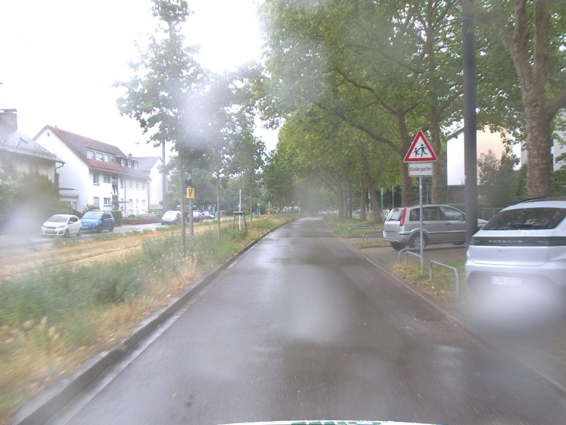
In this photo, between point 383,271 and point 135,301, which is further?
point 383,271

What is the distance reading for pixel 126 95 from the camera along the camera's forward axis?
15110 mm

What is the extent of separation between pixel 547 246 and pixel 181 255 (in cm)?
893

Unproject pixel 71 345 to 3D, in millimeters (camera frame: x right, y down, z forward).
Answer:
(-2067, 1240, 5699)

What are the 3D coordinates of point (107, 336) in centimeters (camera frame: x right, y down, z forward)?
(-194, 130, 642)

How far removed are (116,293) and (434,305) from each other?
5184mm

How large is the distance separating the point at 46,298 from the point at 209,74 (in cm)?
818

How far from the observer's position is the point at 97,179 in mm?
69056

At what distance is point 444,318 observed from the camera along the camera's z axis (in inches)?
338

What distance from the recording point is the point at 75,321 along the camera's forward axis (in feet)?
23.2

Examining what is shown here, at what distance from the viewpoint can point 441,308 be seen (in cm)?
931

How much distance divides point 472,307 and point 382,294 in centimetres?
211

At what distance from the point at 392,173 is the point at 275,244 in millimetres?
11158

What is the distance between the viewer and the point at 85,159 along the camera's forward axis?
66.8 m

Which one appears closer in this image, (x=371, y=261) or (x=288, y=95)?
(x=371, y=261)

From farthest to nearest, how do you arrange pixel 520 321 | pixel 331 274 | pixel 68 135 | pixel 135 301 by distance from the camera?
1. pixel 68 135
2. pixel 331 274
3. pixel 135 301
4. pixel 520 321

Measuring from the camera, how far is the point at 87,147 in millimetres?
68130

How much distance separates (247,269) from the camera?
14.7m

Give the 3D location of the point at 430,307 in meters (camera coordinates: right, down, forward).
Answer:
(2.49, 1.53, 9.59)

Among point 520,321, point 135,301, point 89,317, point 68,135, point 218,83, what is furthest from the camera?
point 68,135

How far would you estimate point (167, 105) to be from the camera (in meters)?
15.2

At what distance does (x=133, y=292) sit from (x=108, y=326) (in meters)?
1.87

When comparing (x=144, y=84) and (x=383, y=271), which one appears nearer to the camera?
(x=383, y=271)
